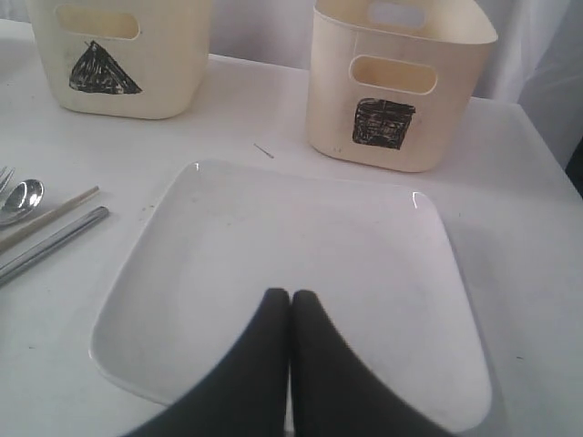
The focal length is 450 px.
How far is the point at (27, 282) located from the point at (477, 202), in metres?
0.416 metres.
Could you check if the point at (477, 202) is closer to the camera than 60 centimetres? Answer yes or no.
Yes.
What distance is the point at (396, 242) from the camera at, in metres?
0.403 metres.
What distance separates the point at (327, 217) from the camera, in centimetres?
42.6 centimetres.
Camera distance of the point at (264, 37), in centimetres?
75.4 centimetres.
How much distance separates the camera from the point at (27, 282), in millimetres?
334 millimetres.
